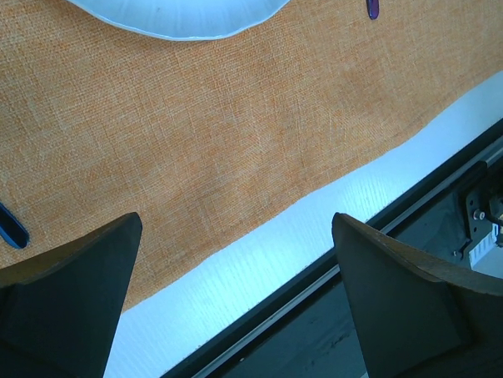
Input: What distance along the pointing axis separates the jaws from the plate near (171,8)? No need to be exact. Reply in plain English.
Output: 0.10 m more.
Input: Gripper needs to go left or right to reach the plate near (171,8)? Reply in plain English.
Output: Going by the photo, left.
